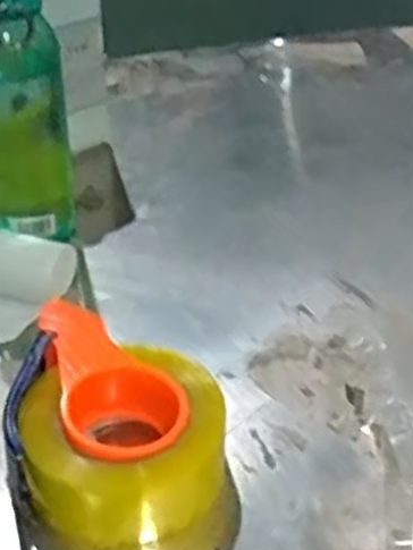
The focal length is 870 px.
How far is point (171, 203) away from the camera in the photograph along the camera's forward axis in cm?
84.9

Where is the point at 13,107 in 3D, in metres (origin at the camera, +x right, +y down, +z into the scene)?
(-0.154, -0.134, 0.716)

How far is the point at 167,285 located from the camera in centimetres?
75.0

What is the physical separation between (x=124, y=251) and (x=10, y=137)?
137 mm

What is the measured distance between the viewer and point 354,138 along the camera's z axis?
97.0 centimetres

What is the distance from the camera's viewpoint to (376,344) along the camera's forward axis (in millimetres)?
595

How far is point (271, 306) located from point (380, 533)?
23.7 cm

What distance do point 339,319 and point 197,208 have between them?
0.207m

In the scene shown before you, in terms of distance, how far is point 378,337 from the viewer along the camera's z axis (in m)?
0.595

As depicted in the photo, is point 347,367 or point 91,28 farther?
point 91,28

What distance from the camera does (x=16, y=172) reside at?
0.744m

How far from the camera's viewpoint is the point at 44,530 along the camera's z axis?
528 millimetres

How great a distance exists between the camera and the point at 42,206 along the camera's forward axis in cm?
76.2

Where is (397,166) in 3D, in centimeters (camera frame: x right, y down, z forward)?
(20.6, -11.7, 93.4)

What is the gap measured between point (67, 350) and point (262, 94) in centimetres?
53.2

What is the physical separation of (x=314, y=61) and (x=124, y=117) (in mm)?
290

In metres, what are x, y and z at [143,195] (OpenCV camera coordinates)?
(-0.061, -0.077, 0.857)

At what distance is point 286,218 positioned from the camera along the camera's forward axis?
0.840 metres

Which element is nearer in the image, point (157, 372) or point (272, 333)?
point (157, 372)

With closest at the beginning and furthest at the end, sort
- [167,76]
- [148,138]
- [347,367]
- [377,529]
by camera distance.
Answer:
[377,529] → [347,367] → [148,138] → [167,76]

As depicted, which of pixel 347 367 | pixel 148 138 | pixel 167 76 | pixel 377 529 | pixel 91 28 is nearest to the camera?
pixel 377 529

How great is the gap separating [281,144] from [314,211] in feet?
0.399
